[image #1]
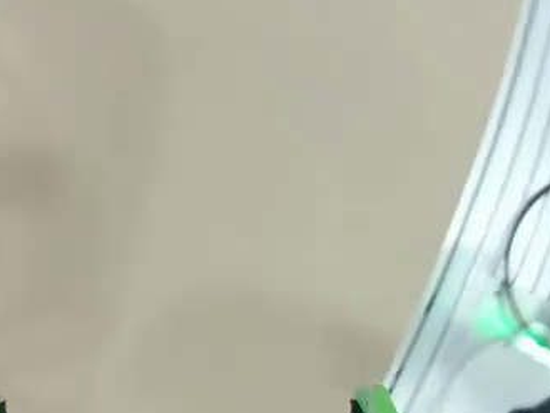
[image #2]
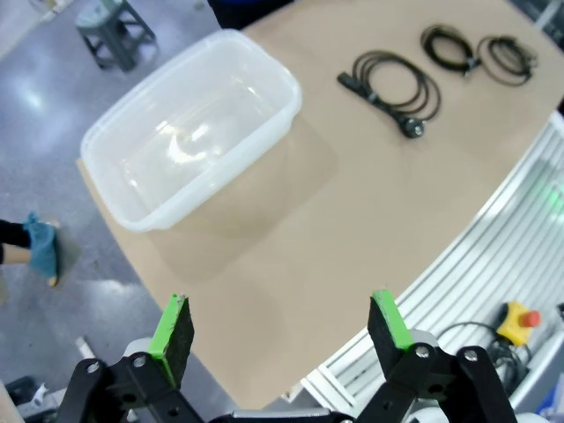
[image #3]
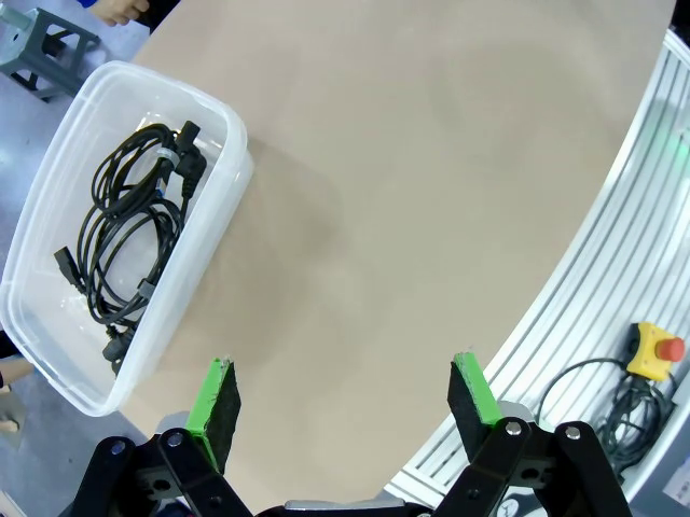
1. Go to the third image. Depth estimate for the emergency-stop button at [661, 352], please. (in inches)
17.2 in
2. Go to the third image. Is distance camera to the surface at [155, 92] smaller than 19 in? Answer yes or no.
Yes
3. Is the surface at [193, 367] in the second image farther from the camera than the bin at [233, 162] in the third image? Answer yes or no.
Yes
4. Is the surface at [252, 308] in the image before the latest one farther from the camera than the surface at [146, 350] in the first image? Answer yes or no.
Yes
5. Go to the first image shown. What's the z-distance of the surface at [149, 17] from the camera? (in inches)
13.6 in
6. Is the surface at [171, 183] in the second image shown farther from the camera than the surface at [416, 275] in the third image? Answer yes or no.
Yes
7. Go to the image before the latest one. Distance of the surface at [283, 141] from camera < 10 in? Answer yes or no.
No
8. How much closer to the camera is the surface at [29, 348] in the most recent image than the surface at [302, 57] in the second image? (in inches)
10.2 in
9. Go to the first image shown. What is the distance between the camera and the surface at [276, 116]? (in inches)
14.7 in
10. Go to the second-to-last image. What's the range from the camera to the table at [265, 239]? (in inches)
20.3 in
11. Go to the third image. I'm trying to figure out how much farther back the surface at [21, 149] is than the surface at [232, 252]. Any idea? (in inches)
40.5 in
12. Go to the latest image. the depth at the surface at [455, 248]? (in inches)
15.8 in
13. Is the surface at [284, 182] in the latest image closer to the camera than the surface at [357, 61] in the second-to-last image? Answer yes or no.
Yes
